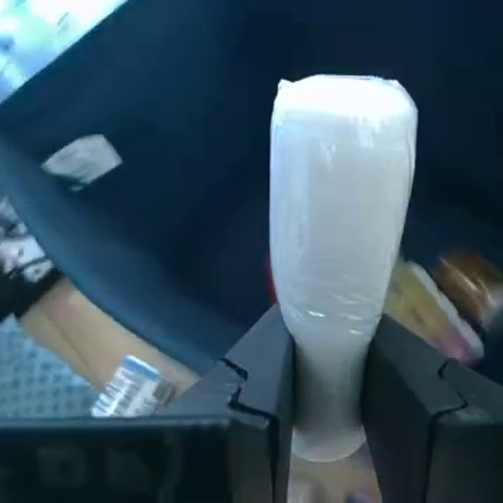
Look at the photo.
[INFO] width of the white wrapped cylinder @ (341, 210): 0.9 in
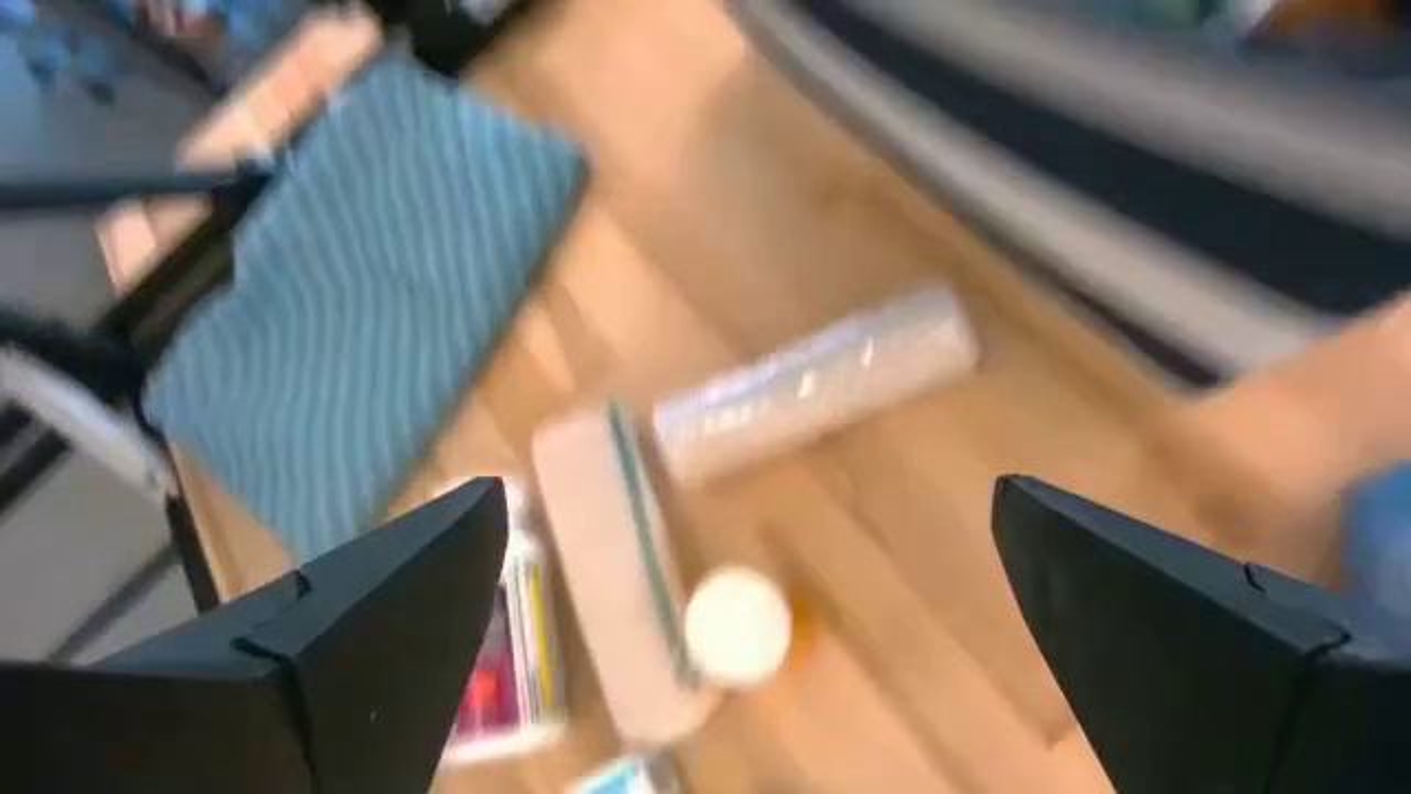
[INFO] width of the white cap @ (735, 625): 1.8 in
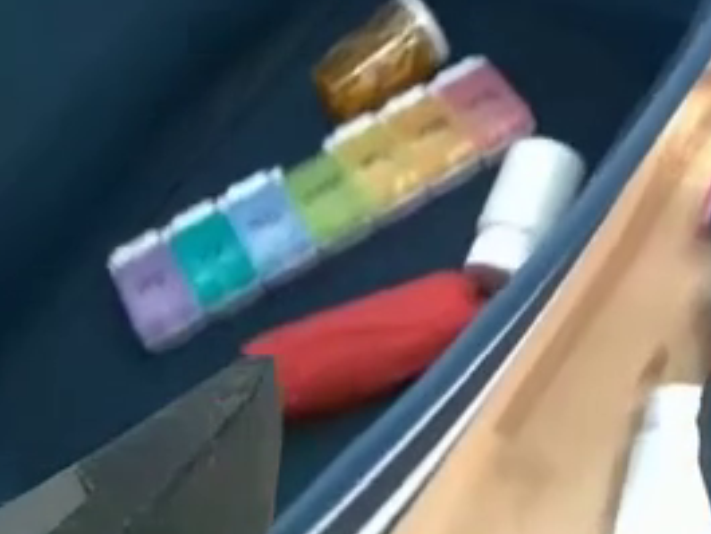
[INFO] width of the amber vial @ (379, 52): 1.6 in
